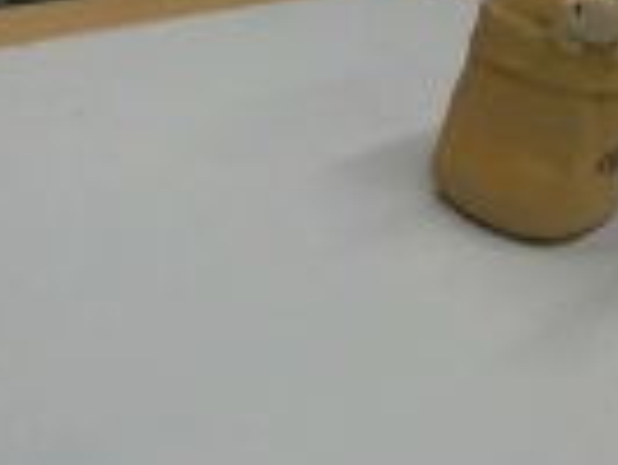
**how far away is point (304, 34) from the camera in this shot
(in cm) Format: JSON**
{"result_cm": 55}

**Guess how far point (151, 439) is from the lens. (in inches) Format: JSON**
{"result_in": 10}

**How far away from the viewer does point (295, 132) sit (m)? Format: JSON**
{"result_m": 0.43}

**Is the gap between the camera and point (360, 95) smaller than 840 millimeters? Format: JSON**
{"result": true}

